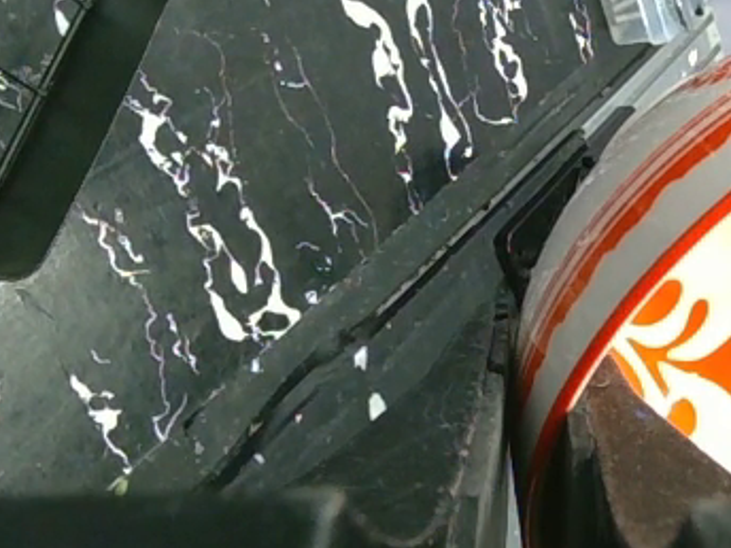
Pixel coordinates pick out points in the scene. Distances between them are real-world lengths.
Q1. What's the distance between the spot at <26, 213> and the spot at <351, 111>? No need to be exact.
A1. About 204 mm.

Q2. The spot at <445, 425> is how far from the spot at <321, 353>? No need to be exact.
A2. About 357 mm.

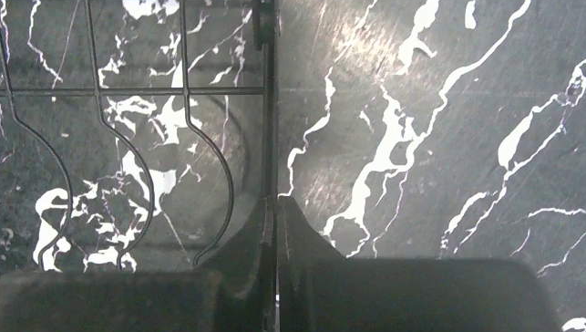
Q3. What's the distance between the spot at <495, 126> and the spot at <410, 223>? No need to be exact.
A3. About 62 mm.

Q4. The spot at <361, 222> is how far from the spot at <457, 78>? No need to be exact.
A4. About 82 mm.

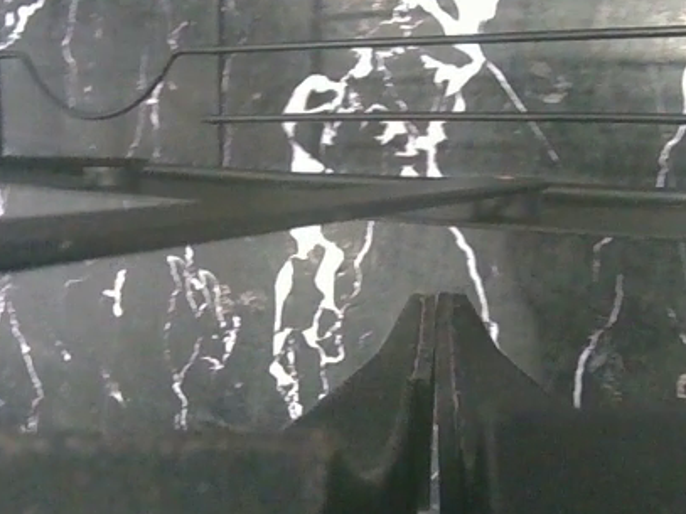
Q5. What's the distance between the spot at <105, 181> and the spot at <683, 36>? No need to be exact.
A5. About 186 mm.

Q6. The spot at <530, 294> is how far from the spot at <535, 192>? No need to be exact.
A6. About 26 mm.

